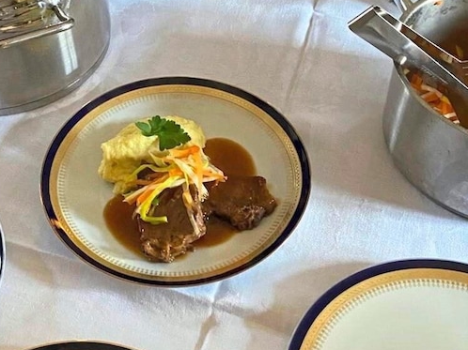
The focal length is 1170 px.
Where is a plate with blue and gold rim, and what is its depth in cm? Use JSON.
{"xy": [219, 126], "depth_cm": 127.2}
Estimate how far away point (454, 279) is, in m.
1.122
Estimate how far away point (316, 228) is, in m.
1.193
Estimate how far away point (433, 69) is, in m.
1.168
